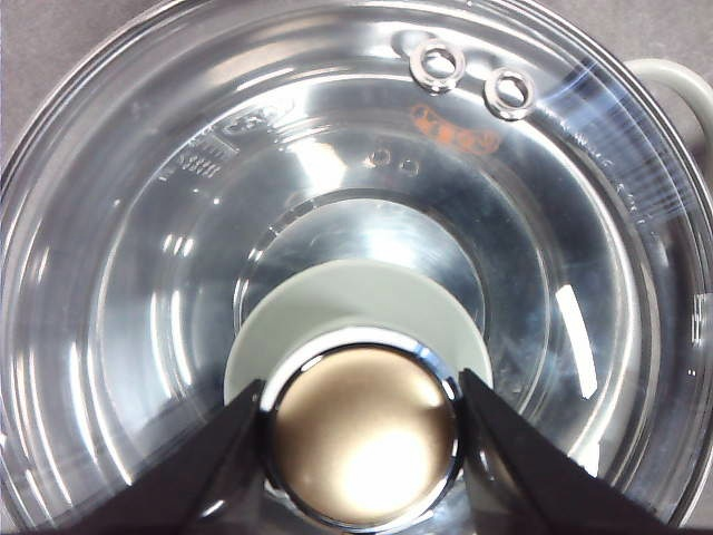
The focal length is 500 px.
How far back from the lens is the spot at (x=570, y=459)? Use a full sentence. -> The z-distance from the camera to the spot at (x=570, y=459) is 8.5 centimetres.
How far back from the lens is the spot at (x=498, y=337)? Use a full sentence. -> The z-distance from the camera to the spot at (x=498, y=337) is 26.6 centimetres.
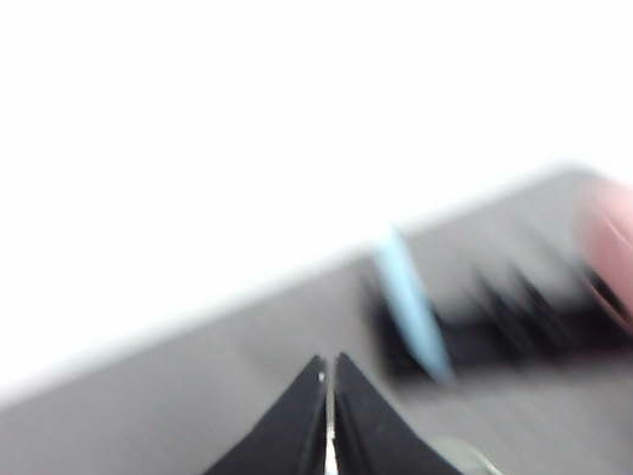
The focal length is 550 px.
How far back from the lens is the spot at (x=227, y=181)? Use a full sentence. -> The z-distance from the camera to the spot at (x=227, y=181) is 77.1 centimetres.
How far back from the lens is the spot at (x=136, y=154)? Use a full sentence. -> The z-distance from the camera to the spot at (x=136, y=154) is 69.0 centimetres.
